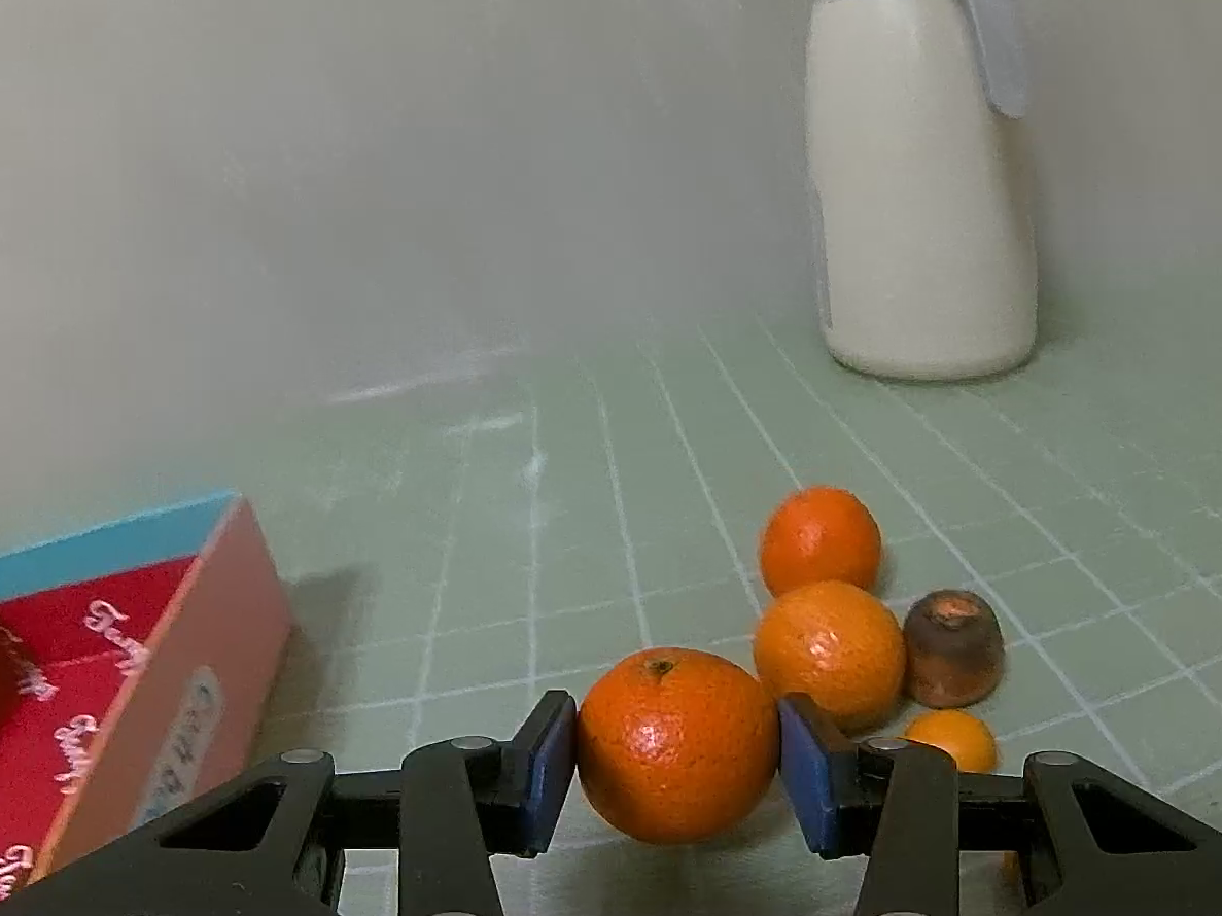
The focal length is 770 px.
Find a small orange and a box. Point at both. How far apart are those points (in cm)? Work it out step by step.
Small orange: pixel (819, 535), depth ≈ 22.1 cm
Box: pixel (75, 684), depth ≈ 24.2 cm
Difference across the image ≈ 29.7 cm
Depth difference = 24.2 − 22.1 = 2.1 cm
Distance = √(difference across the image² + depth difference²) = √(29.7² + 2.1²) = 29.8 cm
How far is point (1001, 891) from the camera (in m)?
0.136
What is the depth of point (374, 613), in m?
0.271
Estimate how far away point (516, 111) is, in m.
0.413
